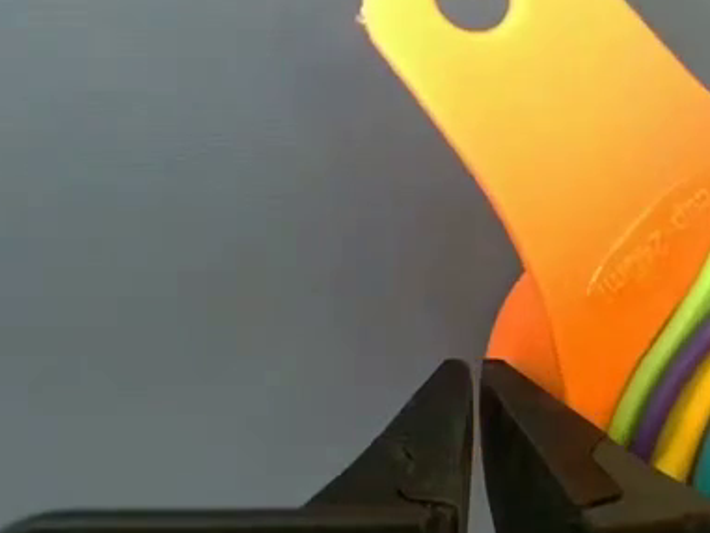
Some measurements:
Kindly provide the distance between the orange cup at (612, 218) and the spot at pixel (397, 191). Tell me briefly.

Approximately 5.1cm.

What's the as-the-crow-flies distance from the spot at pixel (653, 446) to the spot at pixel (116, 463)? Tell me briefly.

Straight line: 10.2cm.

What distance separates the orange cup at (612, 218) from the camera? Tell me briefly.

Close to 8.4cm.

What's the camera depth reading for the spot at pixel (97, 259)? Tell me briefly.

11.8cm, roughly.

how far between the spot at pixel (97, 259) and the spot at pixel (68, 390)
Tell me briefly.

It's about 2.6cm.

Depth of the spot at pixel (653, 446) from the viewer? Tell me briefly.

Approximately 7.8cm.

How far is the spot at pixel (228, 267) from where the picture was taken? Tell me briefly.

I'd estimate 12.2cm.

